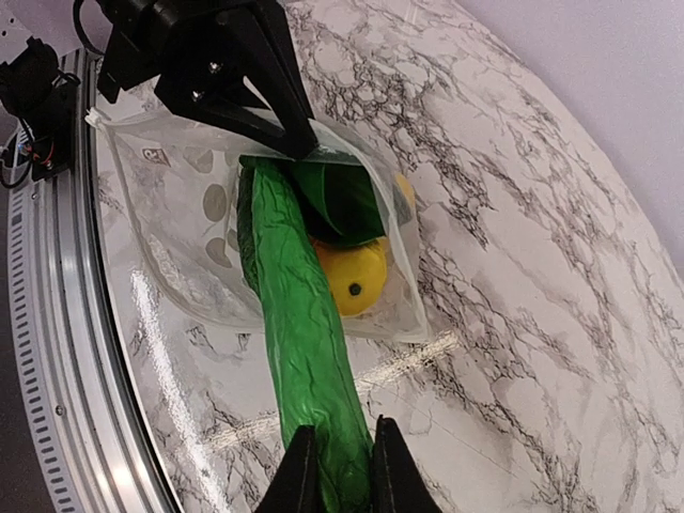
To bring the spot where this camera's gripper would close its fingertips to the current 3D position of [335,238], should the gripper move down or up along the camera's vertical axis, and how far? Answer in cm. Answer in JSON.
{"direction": "up", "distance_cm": 6.1}

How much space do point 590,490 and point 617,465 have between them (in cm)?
4.8

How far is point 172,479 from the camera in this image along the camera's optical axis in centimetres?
26.5

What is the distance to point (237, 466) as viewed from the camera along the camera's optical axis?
27.7cm

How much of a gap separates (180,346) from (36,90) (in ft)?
1.20

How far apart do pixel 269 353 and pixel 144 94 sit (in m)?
0.48

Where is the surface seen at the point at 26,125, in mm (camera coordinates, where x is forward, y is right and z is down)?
(364, -425, -177)

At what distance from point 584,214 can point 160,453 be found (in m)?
0.56

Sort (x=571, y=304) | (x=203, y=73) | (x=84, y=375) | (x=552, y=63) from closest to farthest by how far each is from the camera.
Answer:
(x=203, y=73) → (x=84, y=375) → (x=571, y=304) → (x=552, y=63)

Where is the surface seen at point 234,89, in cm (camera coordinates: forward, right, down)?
(18.0, -5.3, -8.8)

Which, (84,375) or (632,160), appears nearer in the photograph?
(84,375)

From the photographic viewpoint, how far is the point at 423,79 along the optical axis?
0.49 meters

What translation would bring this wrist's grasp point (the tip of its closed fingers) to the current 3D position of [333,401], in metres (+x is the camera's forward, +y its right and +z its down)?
(0.008, -0.001, -0.009)

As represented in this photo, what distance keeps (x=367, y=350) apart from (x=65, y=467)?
1.070ft

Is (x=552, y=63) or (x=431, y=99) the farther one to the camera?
(x=552, y=63)

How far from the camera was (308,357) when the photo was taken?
0.11 m

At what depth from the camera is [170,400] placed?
0.967 ft

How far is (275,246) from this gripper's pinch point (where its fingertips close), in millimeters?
88

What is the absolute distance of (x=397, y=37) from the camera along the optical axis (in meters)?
0.53

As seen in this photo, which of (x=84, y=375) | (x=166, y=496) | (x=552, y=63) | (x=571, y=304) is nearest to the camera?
(x=166, y=496)

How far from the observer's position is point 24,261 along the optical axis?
33.3 centimetres

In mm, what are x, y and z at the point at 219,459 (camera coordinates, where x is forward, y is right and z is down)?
(278, -99, 179)

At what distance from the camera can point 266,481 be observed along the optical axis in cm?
27.3

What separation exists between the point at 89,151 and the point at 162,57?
37.4 cm

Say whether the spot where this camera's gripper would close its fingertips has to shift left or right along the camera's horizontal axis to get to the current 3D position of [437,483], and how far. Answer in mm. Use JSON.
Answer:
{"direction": "right", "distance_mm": 93}

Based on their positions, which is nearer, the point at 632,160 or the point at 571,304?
the point at 571,304

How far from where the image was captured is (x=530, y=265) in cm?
37.5
